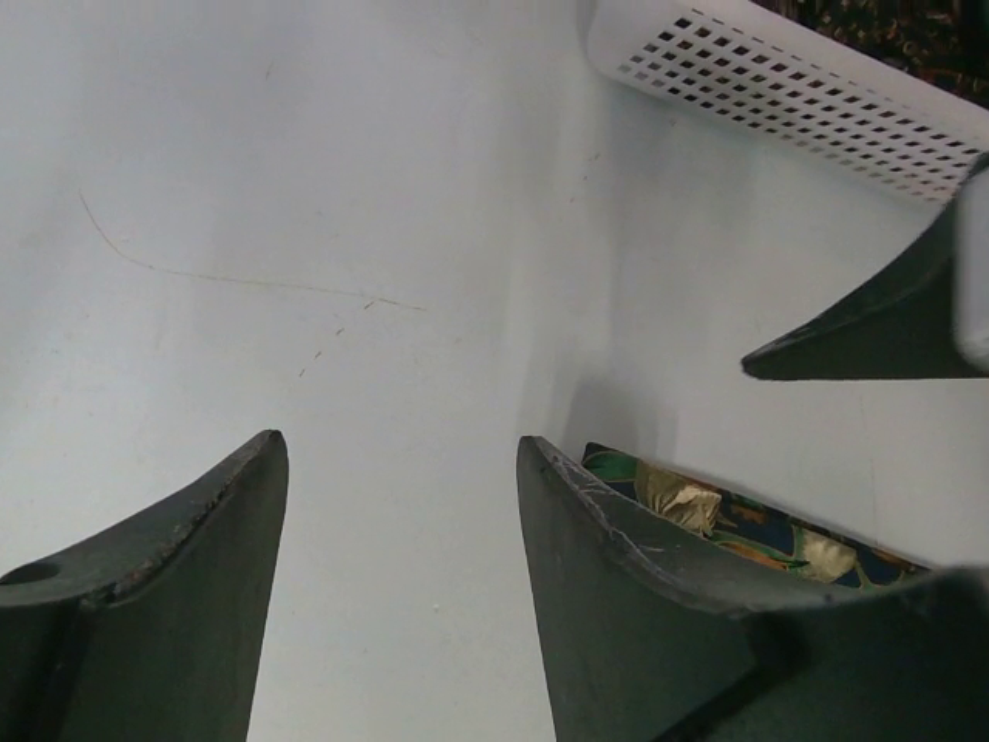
Operator: Project the fingertip-to-white plastic basket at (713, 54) vector onto the approach axis: how long is it? Round it. Reply in plain English.
Robot: Estimated 0.23 metres.
Operator: How far do I shift left or right to line up with the white plastic basket? Round it. Reply in plain English.
Robot: Best guess: 0.15 metres to the right.
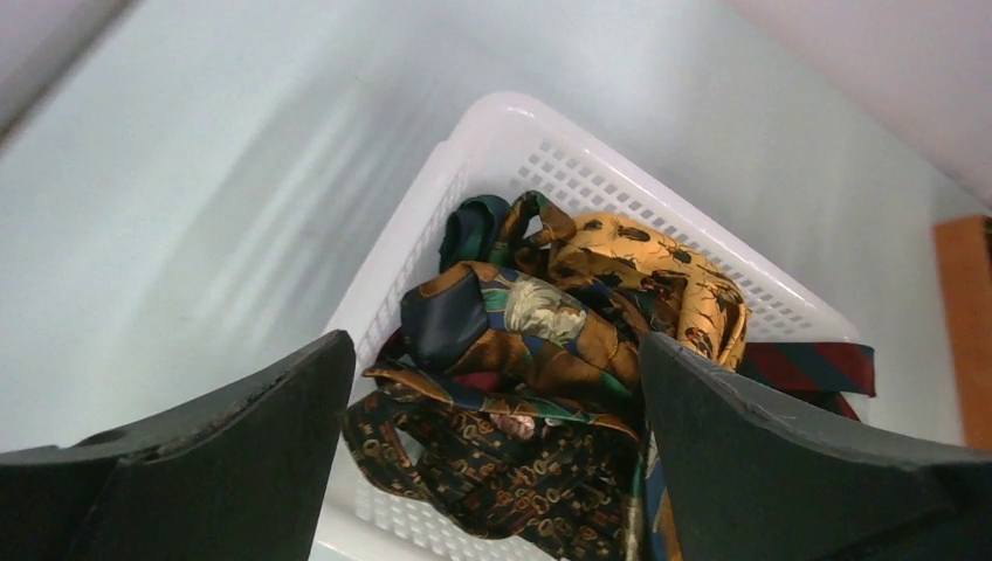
Operator: Project the fingertip-to-white plastic basket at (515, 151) vector onto the approach axis: how long is it? Round it. Reply in plain English.
Robot: Estimated 0.18 metres.
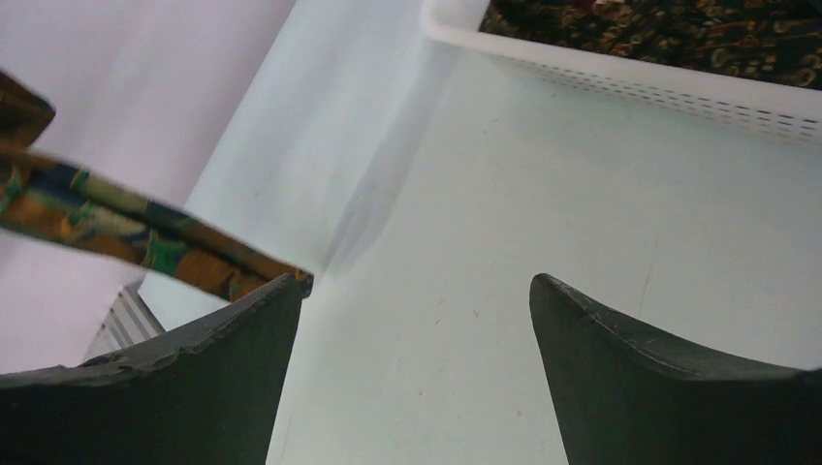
Operator: Project the fingertip-to-white plastic basket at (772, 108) vector onto the approach axis: how long is it? Round it. Reply in plain English.
Robot: Estimated 0.09 metres.
